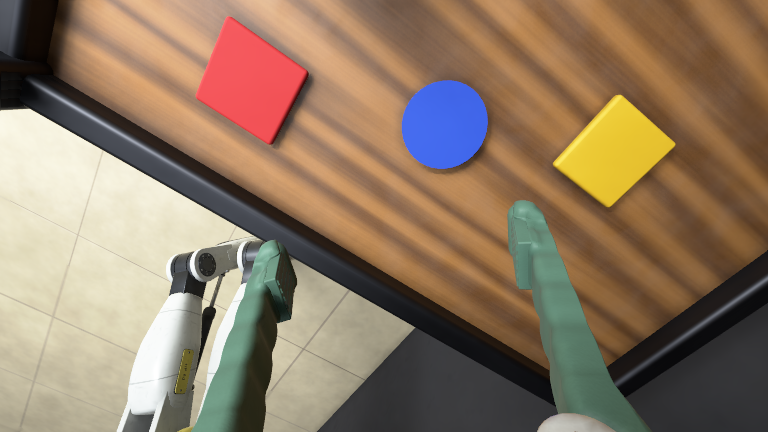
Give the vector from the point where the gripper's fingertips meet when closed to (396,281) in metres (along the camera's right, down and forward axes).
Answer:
(0.010, 0.070, 0.225)

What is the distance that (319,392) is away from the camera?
1.760 meters

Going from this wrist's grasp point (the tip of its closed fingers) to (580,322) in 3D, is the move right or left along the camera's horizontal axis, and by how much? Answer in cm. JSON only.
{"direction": "right", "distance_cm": 5.1}

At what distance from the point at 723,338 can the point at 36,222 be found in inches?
93.71

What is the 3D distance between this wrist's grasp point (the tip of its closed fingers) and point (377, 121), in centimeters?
19.4

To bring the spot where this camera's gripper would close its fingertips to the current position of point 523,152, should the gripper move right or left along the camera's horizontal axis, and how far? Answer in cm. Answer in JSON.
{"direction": "right", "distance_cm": 14.9}

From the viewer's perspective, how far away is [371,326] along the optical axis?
61.25 inches

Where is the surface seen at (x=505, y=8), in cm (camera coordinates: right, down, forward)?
(11.5, -19.6, 28.4)

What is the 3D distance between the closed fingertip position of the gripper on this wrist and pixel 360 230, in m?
0.206

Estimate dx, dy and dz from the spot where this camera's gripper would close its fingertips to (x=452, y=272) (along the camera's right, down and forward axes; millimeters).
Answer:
(84, 58, 223)

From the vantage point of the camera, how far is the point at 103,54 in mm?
311

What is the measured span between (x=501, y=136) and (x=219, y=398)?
0.331m

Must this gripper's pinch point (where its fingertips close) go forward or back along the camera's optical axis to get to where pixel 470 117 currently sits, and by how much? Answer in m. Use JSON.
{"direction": "forward", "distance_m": 0.137}

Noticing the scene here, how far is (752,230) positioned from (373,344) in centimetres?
149.6

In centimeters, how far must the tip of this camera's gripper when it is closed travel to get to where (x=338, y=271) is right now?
21.1

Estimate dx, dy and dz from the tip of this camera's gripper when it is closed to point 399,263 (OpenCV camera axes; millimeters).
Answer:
(13, 46, 220)

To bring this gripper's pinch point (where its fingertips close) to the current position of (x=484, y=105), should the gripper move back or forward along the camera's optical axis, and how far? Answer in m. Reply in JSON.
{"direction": "forward", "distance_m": 0.132}

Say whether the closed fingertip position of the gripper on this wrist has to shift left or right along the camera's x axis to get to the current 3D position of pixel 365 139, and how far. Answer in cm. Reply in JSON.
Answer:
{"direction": "left", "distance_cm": 2.8}

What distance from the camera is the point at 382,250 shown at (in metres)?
0.389

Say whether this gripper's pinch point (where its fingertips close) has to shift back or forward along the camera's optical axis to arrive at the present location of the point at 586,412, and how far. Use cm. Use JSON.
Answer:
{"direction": "back", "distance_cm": 11.1}
